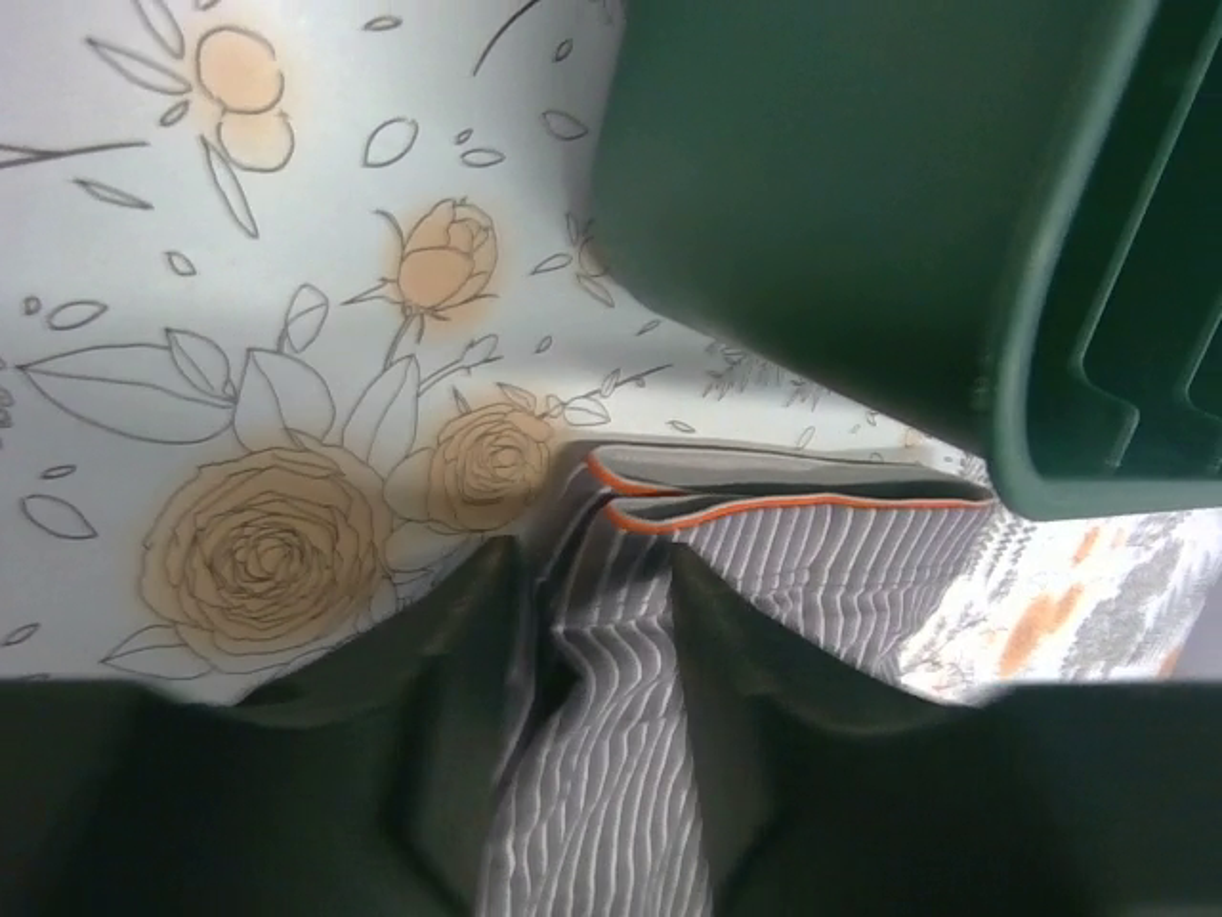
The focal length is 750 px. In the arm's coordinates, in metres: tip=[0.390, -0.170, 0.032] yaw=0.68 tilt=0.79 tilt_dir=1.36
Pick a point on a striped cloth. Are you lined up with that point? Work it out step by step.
Striped cloth: pixel (596, 830)
Going straight down, the gripper lands at: (575, 546)
Gap right in the picture ≈ 0.011 m
Gap up in the picture ≈ -0.096 m
Picture right, in the arm's axes = (cos(yaw), sin(yaw)) = (cos(0.68), sin(0.68)) = (0.778, 0.629)
Picture up, in the arm's axes = (-sin(yaw), cos(yaw)) = (-0.629, 0.778)
Move = gap right · picture right + gap up · picture up = 0.011 · (0.778, 0.629) + (-0.096) · (-0.629, 0.778) = (0.069, -0.068) m
New position = tip + move = (0.390, -0.170) + (0.069, -0.068) = (0.459, -0.238) m
Length of the move = √(0.069² + (-0.068)²) = 0.097 m
Lined up (within 0.02 m)? 0.097 ≥ 0.02, so no
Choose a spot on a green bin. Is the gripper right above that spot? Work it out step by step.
Green bin: pixel (944, 205)
Going straight down, the gripper lands at: (575, 546)
Gap right in the picture ≈ -0.005 m (measured in the arm's xy plane; from this camera angle, the point appears right of the landing spot)
Gap up in the picture ≈ 0.071 m
Picture right, in the arm's axes = (cos(yaw), sin(yaw)) = (cos(0.68), sin(0.68)) = (0.778, 0.629)
Picture up, in the arm's axes = (-sin(yaw), cos(yaw)) = (-0.629, 0.778)
Move = gap right · picture right + gap up · picture up = -0.005 · (0.778, 0.629) + 0.071 · (-0.629, 0.778) = (-0.049, 0.052) m
New position = tip + move = (0.390, -0.170) + (-0.049, 0.052) = (0.341, -0.118) m
Length of the move = √((-0.049)² + 0.052²) = 0.071 m
Lined up (within 0.02 m)? 0.071 ≥ 0.02, so no
